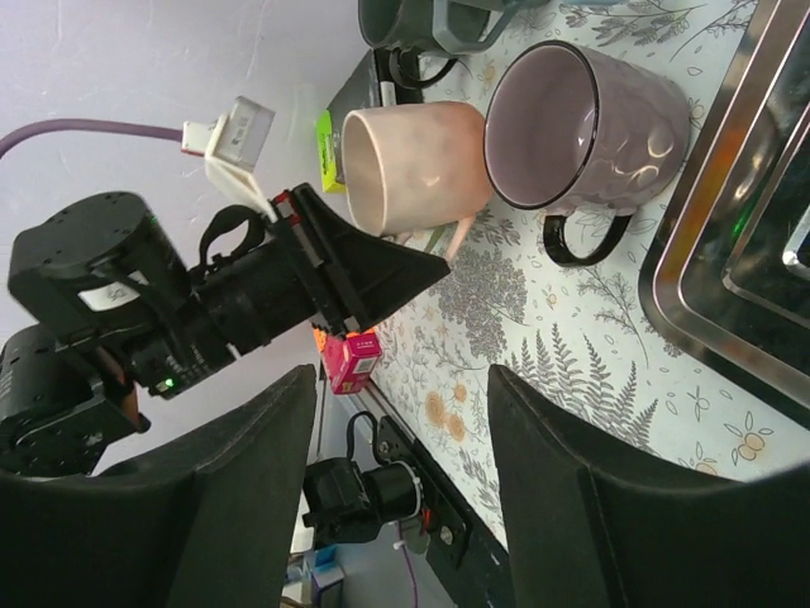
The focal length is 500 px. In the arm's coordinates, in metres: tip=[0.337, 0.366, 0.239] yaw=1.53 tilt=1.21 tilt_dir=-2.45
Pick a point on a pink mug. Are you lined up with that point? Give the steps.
Pink mug: pixel (418, 165)
Where the gripper would land if lowered vertically: (773, 327)
Error right in the image ≈ -0.149 m
Error up in the image ≈ 0.094 m
Image right, in the arm's axes = (cos(yaw), sin(yaw)) = (cos(1.53), sin(1.53)) = (0.041, 0.999)
Image up, in the arm's axes = (-sin(yaw), cos(yaw)) = (-0.999, 0.041)
Move = error right · image right + error up · image up = -0.149 · (0.041, 0.999) + 0.094 · (-0.999, 0.041) = (-0.100, -0.145) m
New position = tip + move = (0.337, 0.366) + (-0.100, -0.145) = (0.237, 0.221) m
Distance to move = √((-0.100)² + (-0.145)²) = 0.176 m
Lined up (within 0.02 m)? 0.176 ≥ 0.02, so no
